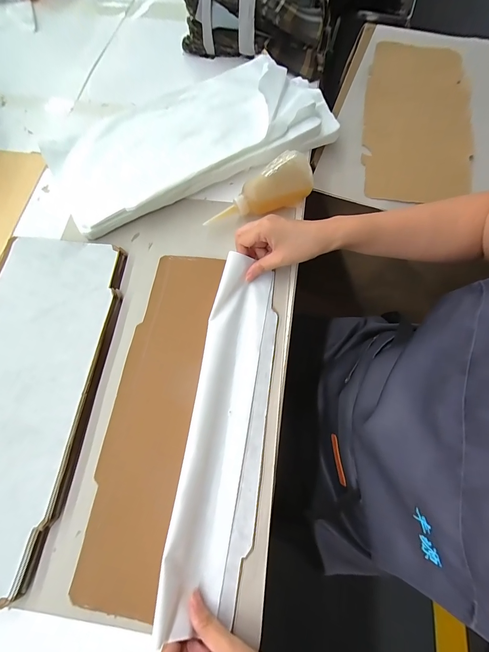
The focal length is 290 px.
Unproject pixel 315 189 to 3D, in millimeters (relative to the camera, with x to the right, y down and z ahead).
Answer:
(123, -239, 497)

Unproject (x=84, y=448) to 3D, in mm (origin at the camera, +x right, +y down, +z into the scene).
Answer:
(-195, 150, 348)

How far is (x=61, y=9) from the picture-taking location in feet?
2.154

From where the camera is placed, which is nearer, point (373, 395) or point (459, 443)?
point (459, 443)

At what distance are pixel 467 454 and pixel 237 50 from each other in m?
0.735

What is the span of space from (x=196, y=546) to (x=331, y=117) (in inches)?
25.60

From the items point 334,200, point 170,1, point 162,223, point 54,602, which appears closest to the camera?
point 54,602

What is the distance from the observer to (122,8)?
0.643 m

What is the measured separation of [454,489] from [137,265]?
17.33 inches

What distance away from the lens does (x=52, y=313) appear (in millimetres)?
395

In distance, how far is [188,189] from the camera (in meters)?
0.445

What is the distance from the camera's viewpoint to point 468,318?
231 mm

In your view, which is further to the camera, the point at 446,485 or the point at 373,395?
the point at 373,395

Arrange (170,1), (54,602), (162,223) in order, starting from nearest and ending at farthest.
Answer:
(54,602) → (162,223) → (170,1)

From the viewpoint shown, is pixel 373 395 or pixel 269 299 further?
pixel 269 299

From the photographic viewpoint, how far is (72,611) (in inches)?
11.75

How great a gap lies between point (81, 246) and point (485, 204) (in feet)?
1.772

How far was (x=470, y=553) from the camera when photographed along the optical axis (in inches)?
7.25

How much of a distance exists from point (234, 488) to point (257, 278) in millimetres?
269

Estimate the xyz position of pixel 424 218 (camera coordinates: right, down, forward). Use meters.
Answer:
(0.226, -0.134, 0.358)

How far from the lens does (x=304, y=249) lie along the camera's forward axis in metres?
0.363

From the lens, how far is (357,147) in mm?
523

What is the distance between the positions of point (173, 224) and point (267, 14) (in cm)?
41.4
